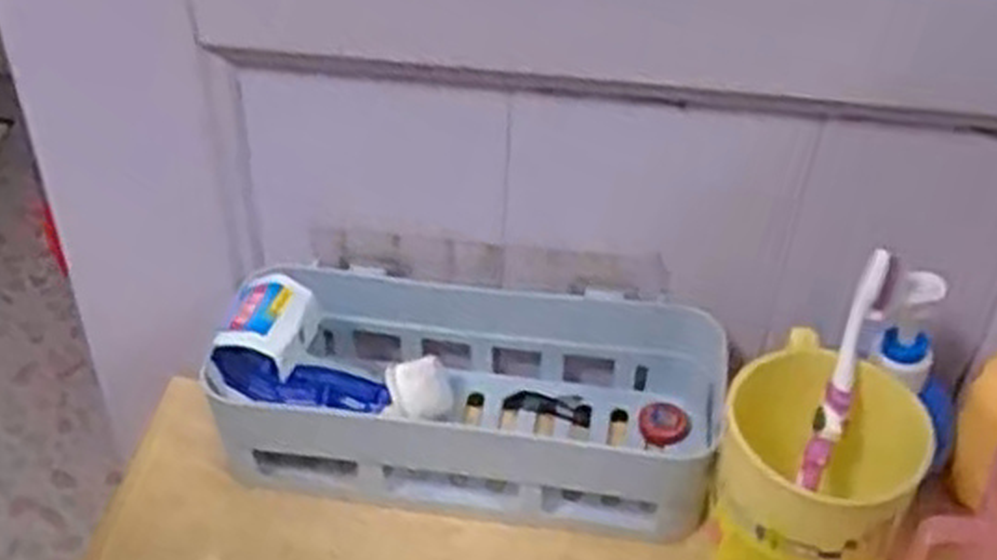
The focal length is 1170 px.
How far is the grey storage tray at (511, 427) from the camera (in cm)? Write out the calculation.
Edge pixels: (204, 362), (720, 430)
Actual span ≈ 26.3 cm
Apparent span = √((720 - 204)² + (430 - 362)²) = 520 px
Depth = focal length × actual span / apparent span = 1170 × 26.3 / 520 = 59.2 cm
